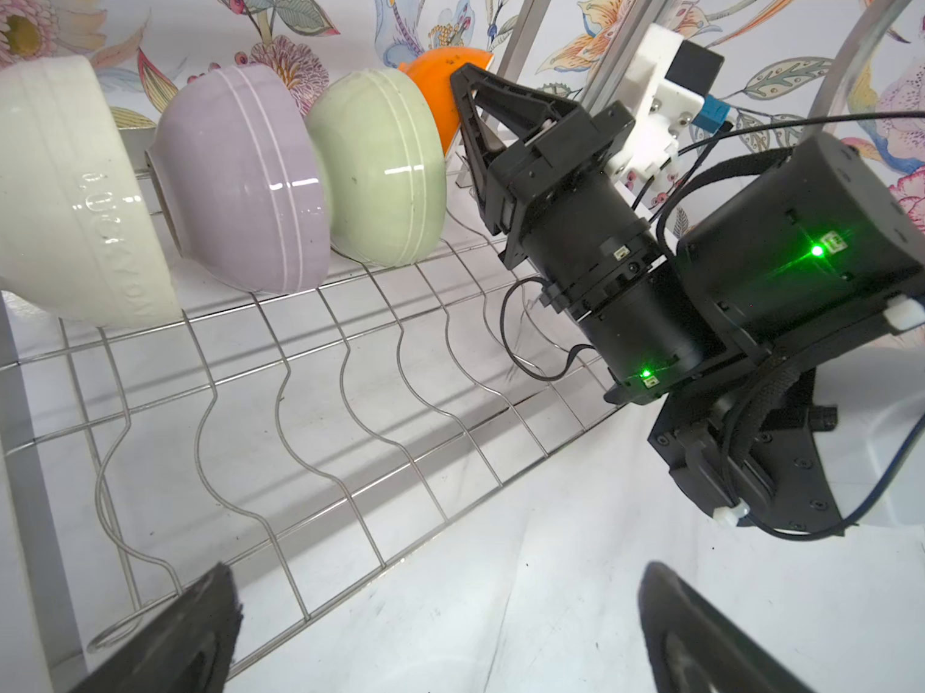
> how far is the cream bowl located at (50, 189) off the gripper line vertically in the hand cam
Up 7.1 cm.
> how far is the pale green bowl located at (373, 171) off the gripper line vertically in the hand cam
Up 7.1 cm.
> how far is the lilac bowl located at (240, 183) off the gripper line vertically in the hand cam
Up 6.9 cm.
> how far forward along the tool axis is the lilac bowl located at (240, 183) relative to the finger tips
14.0 cm.
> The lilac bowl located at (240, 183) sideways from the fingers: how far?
Left 8.8 cm.
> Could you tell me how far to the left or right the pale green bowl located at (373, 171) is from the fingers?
Left 3.4 cm.
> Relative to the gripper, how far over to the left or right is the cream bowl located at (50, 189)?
Left 14.1 cm.
